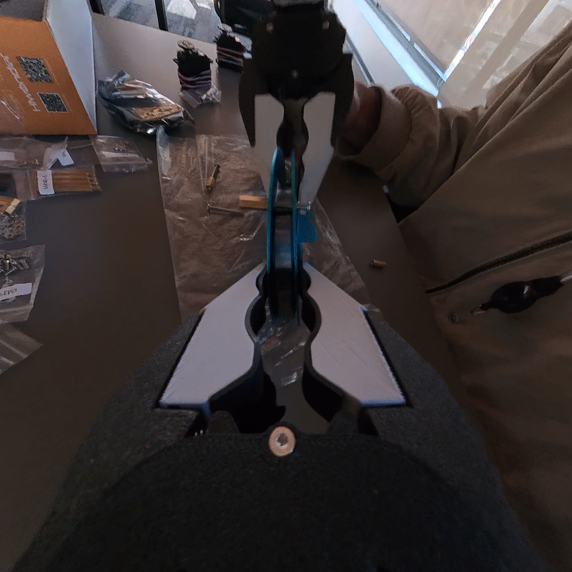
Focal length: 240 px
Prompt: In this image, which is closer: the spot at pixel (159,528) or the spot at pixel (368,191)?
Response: The nearer to the camera, of the spot at pixel (159,528) and the spot at pixel (368,191), is the spot at pixel (159,528).

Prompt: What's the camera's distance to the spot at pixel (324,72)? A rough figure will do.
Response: Looking through the camera, the spot at pixel (324,72) is about 0.19 metres away.

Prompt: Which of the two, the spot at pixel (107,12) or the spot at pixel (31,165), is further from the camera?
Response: Between the spot at pixel (31,165) and the spot at pixel (107,12), the one that lies farther from the camera is the spot at pixel (107,12).

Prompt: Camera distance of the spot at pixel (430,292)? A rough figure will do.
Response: Measured from the camera, the spot at pixel (430,292) is 0.29 metres away.

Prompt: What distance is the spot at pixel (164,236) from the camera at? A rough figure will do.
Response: In this image, the depth of the spot at pixel (164,236) is roughly 0.22 metres.

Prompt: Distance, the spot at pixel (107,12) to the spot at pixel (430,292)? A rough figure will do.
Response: A string stretched from the spot at pixel (107,12) to the spot at pixel (430,292) would measure 3.44 metres.

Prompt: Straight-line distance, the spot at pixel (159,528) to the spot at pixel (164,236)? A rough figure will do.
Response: In the real scene, the spot at pixel (159,528) and the spot at pixel (164,236) are separated by 0.22 metres, point to point.

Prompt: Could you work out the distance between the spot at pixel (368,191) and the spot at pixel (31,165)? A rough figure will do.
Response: The actual distance between the spot at pixel (368,191) and the spot at pixel (31,165) is close to 0.37 metres.

